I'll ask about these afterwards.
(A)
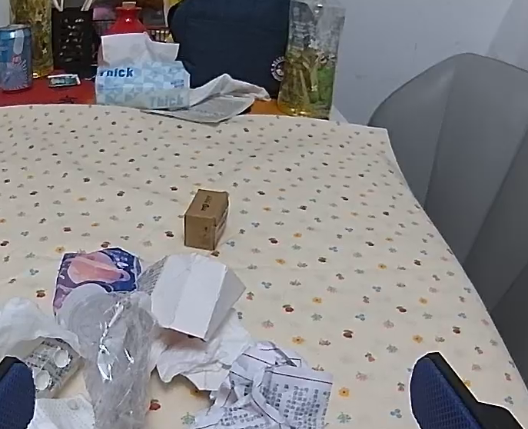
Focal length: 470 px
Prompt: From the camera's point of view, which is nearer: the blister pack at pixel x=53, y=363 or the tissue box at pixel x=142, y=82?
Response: the blister pack

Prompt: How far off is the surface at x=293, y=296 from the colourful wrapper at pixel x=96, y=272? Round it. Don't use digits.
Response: six inches

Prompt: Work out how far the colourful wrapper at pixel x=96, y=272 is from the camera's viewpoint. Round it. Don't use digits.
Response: twelve inches

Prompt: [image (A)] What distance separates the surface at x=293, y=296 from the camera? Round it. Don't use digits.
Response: fourteen inches

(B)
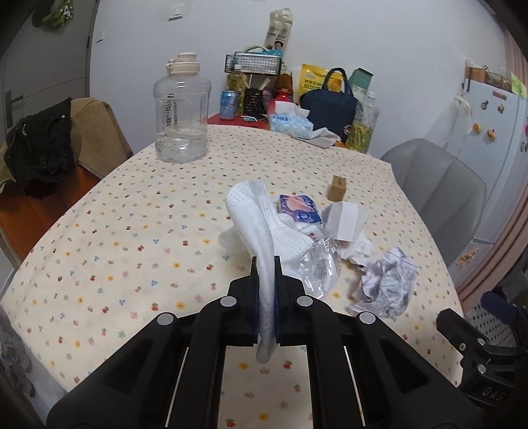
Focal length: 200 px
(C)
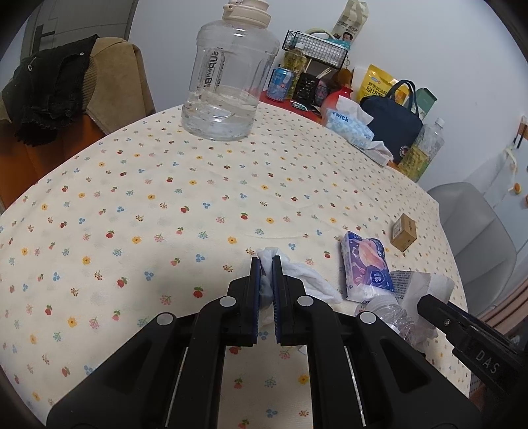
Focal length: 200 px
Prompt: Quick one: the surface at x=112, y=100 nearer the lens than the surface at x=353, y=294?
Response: no

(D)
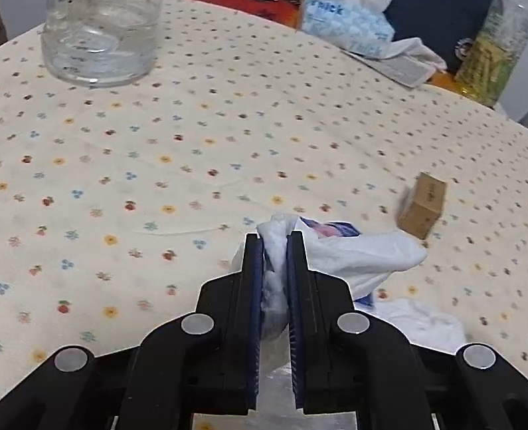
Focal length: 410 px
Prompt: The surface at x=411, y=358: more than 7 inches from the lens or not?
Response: no

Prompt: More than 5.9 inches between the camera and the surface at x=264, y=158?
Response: yes

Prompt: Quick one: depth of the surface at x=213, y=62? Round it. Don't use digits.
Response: seventeen inches

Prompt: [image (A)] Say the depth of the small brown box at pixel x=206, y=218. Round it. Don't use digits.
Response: fifteen inches

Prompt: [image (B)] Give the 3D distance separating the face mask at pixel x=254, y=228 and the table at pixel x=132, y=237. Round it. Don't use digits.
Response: eight inches

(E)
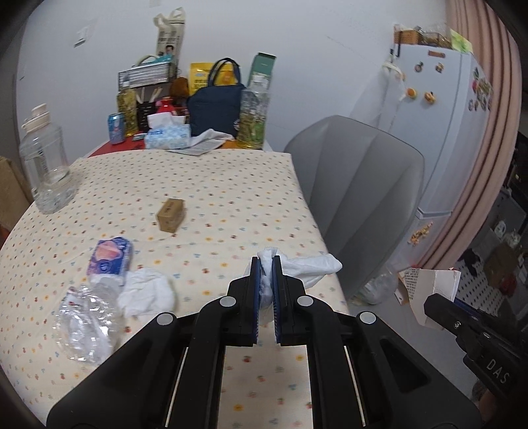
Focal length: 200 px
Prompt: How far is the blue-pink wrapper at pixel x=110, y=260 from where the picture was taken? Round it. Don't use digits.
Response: eight inches

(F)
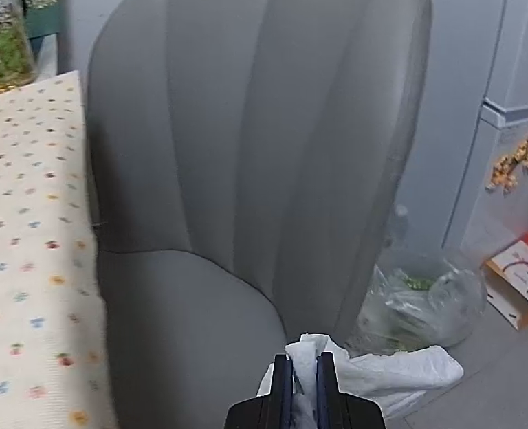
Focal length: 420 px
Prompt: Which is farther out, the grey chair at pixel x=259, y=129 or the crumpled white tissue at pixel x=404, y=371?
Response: the grey chair

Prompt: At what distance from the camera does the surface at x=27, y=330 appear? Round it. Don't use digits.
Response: seven inches

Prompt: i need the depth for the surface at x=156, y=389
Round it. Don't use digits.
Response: eighteen inches

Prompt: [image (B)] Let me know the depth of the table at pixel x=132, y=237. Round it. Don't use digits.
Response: eight inches

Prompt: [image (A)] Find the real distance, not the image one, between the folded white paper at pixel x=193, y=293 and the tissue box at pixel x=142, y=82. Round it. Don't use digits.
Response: nineteen inches

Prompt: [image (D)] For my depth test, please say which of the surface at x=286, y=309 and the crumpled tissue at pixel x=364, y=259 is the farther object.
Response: the crumpled tissue at pixel x=364, y=259

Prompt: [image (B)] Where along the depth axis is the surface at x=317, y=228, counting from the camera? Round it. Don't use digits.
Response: eight inches

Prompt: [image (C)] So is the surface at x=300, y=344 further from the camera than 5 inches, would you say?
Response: no

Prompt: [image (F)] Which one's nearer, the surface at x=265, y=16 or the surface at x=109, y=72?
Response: the surface at x=265, y=16

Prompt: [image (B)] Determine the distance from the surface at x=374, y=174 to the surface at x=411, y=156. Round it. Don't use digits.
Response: twelve inches

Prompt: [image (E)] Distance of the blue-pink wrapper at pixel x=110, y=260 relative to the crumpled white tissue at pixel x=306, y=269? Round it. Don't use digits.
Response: nine inches

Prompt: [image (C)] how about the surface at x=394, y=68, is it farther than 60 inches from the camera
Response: no

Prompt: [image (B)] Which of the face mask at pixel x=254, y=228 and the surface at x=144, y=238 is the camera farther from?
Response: the surface at x=144, y=238

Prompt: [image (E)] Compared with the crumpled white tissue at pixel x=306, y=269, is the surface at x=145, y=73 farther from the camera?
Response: yes

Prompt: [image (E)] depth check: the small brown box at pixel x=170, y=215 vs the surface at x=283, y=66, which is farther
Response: the surface at x=283, y=66

